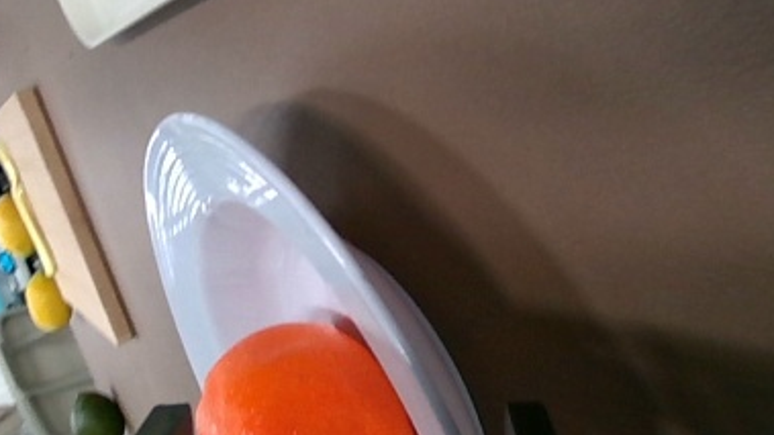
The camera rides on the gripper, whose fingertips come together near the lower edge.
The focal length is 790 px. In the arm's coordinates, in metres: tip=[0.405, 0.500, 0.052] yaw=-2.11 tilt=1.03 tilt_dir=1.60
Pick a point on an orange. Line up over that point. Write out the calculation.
Orange: at (303, 423)
Where the gripper would land: (413, 395)
Error right in the image ≈ -0.045 m
Error up in the image ≈ -0.055 m
Image right, in the arm's axes = (cos(yaw), sin(yaw)) = (cos(-2.11), sin(-2.11)) = (-0.513, -0.858)
Image up, in the arm's axes = (-sin(yaw), cos(yaw)) = (0.858, -0.513)
Move = error right * image right + error up * image up = -0.045 * (-0.513, -0.858) + (-0.055) * (0.858, -0.513) = (-0.024, 0.067) m
Target = tip + move = (0.405, 0.500) + (-0.024, 0.067) = (0.381, 0.567) m
Length of the move = sqrt((-0.024)^2 + 0.067^2) = 0.071 m
Lined up before moving (within 0.02 m)? 0.071 >= 0.02, so no
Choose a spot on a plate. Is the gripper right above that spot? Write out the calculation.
Plate: at (254, 260)
Where the gripper would land: (413, 395)
Error right in the image ≈ -0.117 m
Error up in the image ≈ -0.055 m (as if seen from straight overhead; perspective puts the point's pixel above the landing spot)
Image right, in the arm's axes = (cos(yaw), sin(yaw)) = (cos(-2.11), sin(-2.11)) = (-0.513, -0.858)
Image up, in the arm's axes = (-sin(yaw), cos(yaw)) = (0.858, -0.513)
Move = error right * image right + error up * image up = -0.117 * (-0.513, -0.858) + (-0.055) * (0.858, -0.513) = (0.013, 0.129) m
Target = tip + move = (0.405, 0.500) + (0.013, 0.129) = (0.418, 0.629) m
Length of the move = sqrt(0.013^2 + 0.129^2) = 0.130 m
Lined up (within 0.02 m)? 0.130 >= 0.02, so no
